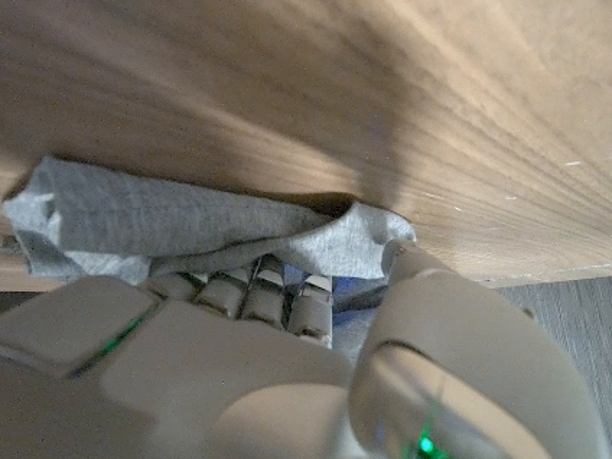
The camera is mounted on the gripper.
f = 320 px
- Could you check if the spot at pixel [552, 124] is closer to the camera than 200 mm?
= yes
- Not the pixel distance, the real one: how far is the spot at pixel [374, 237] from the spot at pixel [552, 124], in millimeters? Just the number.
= 69
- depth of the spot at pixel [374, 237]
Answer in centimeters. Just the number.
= 14
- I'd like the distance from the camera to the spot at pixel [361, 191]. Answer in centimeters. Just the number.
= 14
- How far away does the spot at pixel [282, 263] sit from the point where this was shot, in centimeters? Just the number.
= 13
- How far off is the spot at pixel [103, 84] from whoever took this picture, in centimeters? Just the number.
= 7
